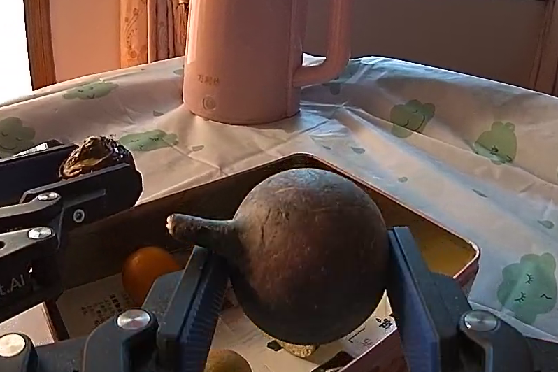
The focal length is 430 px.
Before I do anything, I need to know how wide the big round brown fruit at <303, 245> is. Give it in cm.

4.2 centimeters

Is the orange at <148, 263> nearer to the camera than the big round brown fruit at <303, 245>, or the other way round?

The big round brown fruit

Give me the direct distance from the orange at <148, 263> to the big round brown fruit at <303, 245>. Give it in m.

0.143 meters

